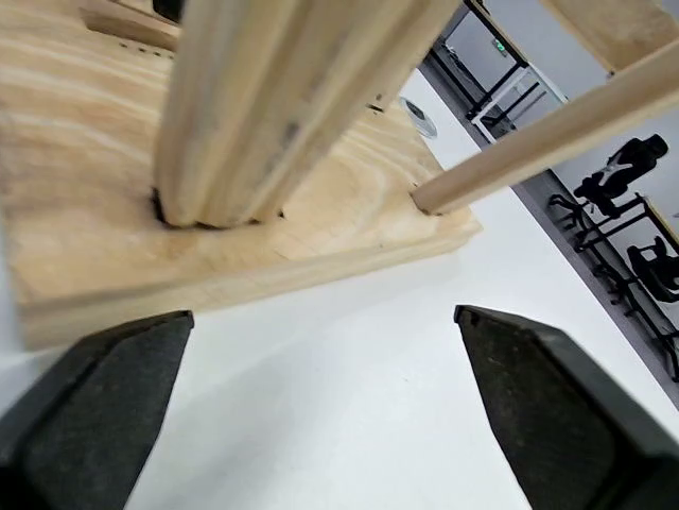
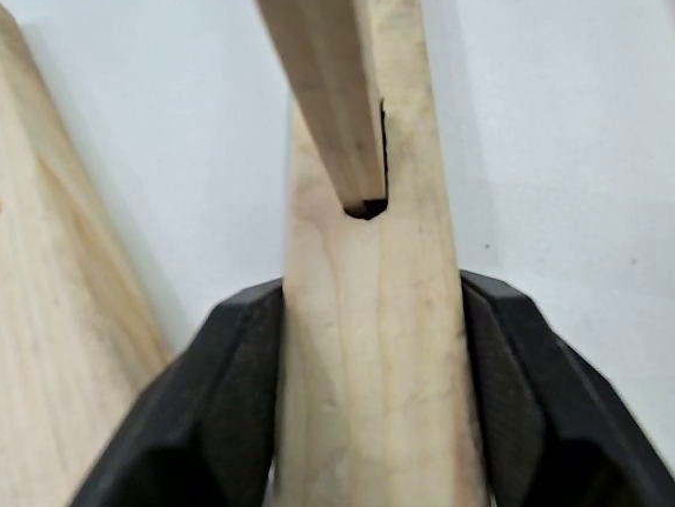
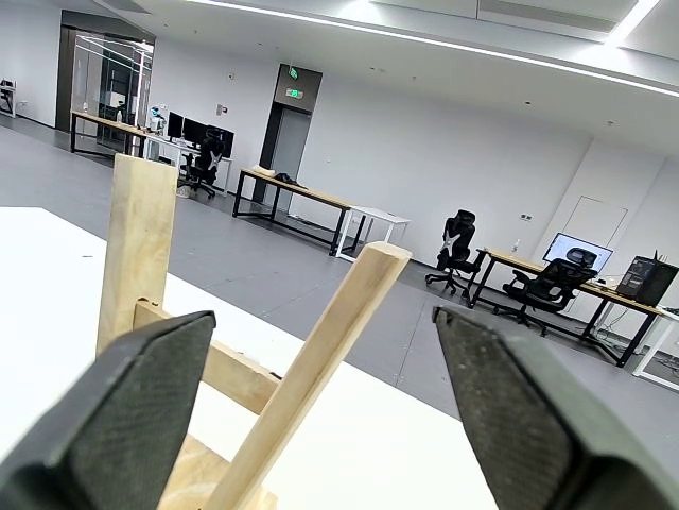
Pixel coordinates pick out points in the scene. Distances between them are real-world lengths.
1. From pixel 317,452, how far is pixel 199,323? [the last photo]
Roughly 27.4 centimetres.
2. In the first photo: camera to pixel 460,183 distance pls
Depth: 16.7 centimetres.
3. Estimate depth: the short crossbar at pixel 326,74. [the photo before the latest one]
That's 5.2 centimetres.
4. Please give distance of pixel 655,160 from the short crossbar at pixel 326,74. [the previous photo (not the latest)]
About 11.1 centimetres.
